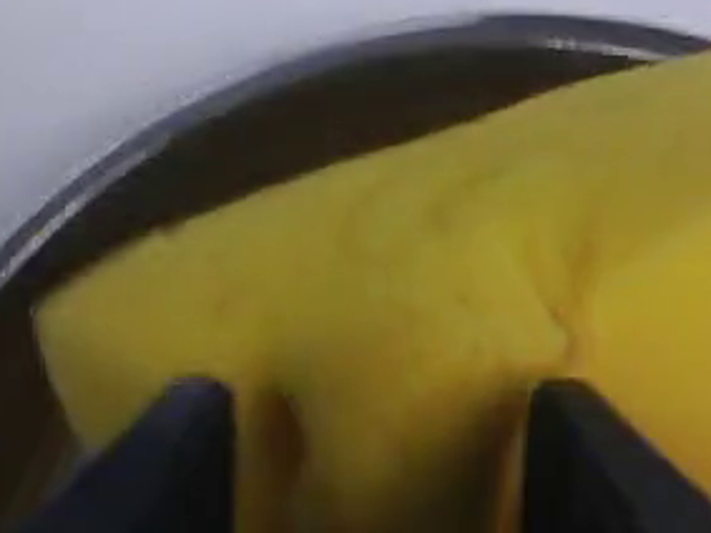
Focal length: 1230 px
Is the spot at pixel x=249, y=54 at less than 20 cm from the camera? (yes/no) No
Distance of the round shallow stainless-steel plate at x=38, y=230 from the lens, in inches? Approximately 10.2 in
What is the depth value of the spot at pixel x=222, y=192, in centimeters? Approximately 27.1 cm
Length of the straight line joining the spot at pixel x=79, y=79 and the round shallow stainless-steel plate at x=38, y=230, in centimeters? Approximately 7.7 cm
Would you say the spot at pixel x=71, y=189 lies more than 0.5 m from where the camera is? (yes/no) No
